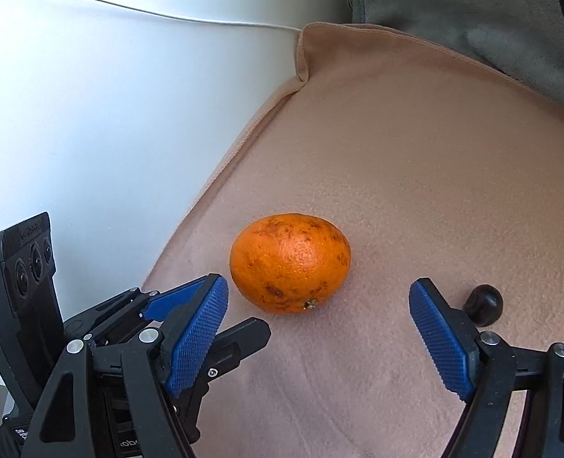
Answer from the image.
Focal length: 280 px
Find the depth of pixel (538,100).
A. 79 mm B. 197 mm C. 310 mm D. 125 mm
D
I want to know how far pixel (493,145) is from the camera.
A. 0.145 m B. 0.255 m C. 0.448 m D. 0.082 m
A
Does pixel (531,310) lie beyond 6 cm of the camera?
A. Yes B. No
A
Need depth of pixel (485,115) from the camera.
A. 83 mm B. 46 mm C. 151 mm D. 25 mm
C
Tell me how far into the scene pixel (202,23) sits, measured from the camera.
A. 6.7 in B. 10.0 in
A
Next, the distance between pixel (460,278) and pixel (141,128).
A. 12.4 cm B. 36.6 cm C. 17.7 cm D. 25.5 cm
D
